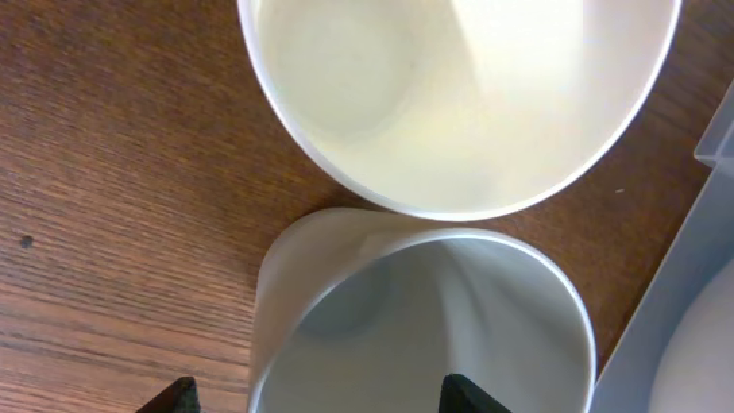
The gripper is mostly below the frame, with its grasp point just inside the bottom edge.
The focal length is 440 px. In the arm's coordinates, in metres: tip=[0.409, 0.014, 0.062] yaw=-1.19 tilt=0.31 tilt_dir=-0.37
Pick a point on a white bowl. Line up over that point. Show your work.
White bowl: pixel (454, 101)
Spot straight below the gripper: (281, 290)
Error right in the image ≈ 0.051 m
Error up in the image ≈ 0.067 m
Image right, in the arm's axes = (cos(yaw), sin(yaw)) = (cos(-1.19), sin(-1.19)) = (0.372, -0.928)
Image up, in the arm's axes = (-sin(yaw), cos(yaw)) = (0.928, 0.372)
Move = error right × image right + error up × image up = 0.051 × (0.372, -0.928) + 0.067 × (0.928, 0.372) = (0.081, -0.022) m
Goal = tip + move = (0.409, 0.014) + (0.081, -0.022) = (0.490, -0.008) m
Distance to move = √(0.081² + (-0.022)²) = 0.084 m
Already lined up (within 0.02 m)? 0.084 ≥ 0.02, so no
